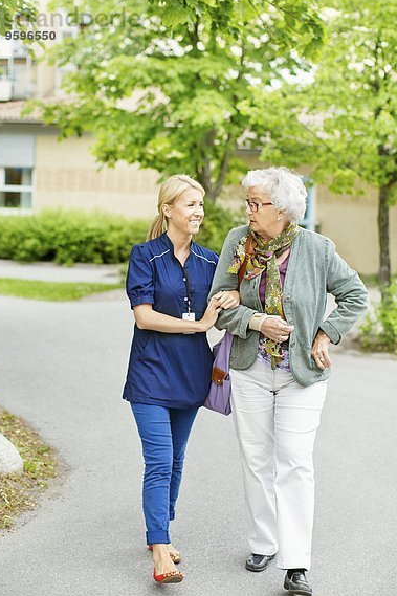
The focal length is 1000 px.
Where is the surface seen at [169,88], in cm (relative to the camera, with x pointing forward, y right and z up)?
(1652, -49, 348)

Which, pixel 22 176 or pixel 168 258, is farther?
pixel 22 176

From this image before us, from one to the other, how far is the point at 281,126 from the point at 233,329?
32.0 feet

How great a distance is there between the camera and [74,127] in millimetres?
18846

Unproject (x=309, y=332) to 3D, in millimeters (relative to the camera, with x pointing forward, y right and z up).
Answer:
(4552, 508, -158)

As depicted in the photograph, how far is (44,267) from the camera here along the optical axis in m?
25.7

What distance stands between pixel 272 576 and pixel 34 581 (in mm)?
1126

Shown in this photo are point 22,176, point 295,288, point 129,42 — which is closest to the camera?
point 295,288

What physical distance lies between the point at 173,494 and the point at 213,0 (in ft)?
12.1

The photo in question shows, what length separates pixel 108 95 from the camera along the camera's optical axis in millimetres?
17615

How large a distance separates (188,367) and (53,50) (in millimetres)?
14438

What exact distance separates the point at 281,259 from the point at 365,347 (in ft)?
26.2

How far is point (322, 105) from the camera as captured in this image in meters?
13.2

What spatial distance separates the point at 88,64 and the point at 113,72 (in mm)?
1135

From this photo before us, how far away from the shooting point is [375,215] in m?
26.0

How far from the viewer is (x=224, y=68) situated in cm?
1645

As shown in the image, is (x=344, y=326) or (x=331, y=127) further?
(x=331, y=127)

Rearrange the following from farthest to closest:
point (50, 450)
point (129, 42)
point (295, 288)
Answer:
point (129, 42)
point (50, 450)
point (295, 288)

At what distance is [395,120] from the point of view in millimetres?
12043

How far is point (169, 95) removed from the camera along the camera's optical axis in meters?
17.1

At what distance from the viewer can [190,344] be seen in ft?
15.6

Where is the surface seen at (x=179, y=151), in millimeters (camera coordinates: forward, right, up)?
(17819, -338, 2625)

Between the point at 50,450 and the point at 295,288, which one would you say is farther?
the point at 50,450
